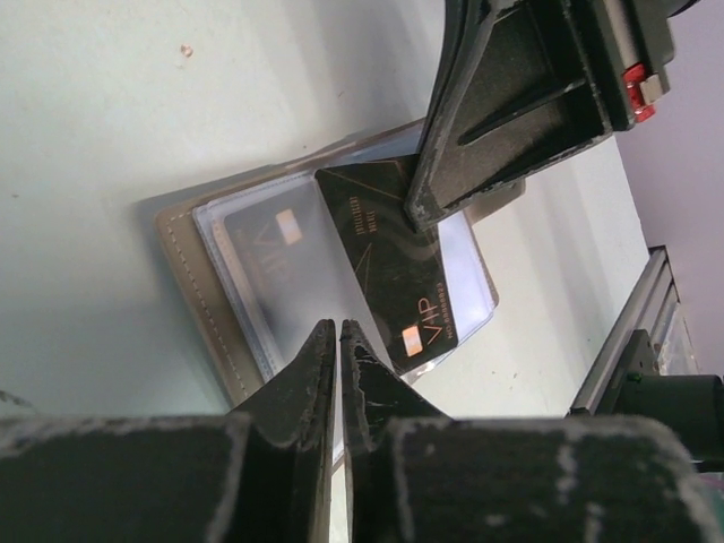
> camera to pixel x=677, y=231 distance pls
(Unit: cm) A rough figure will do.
62 cm
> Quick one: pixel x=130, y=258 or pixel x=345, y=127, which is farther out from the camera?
Pixel x=345, y=127
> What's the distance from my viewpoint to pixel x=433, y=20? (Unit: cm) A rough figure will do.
29 cm
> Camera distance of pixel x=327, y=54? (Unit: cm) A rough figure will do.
21 cm
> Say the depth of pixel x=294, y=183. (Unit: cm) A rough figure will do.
17 cm
